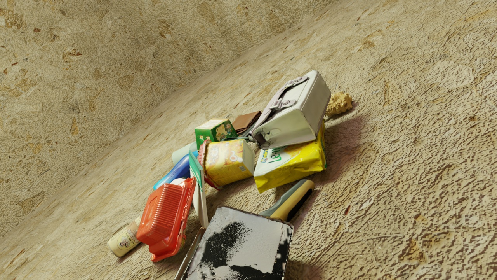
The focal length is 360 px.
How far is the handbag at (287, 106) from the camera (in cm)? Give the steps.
Edge pixels: (315, 70), (266, 149)
Real span ≈ 21.5 cm
Span in pixels = √((315 − 266)² + (149 − 70)²) = 93 px
Depth = focal length × real span ÷ span in pixels = 360 × 21.5 ÷ 93 = 83.2 cm
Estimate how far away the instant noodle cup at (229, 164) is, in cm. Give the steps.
Edge pixels: (198, 159), (254, 159)
Real span ≈ 14.7 cm
Span in pixels = 254 − 198 = 56 px
Depth = focal length × real span ÷ span in pixels = 360 × 14.7 ÷ 56 = 94.5 cm
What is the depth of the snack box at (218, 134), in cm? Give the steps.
Edge pixels: (195, 137), (232, 126)
Real span ≈ 11.8 cm
Span in pixels = √((232 − 195)² + (137 − 126)²) = 39 px
Depth = focal length × real span ÷ span in pixels = 360 × 11.8 ÷ 39 = 108.9 cm
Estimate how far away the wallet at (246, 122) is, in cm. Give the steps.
Edge pixels: (237, 133), (260, 111)
Real span ≈ 11.7 cm
Span in pixels = √((260 − 237)² + (133 − 111)²) = 32 px
Depth = focal length × real span ÷ span in pixels = 360 × 11.7 ÷ 32 = 131.6 cm
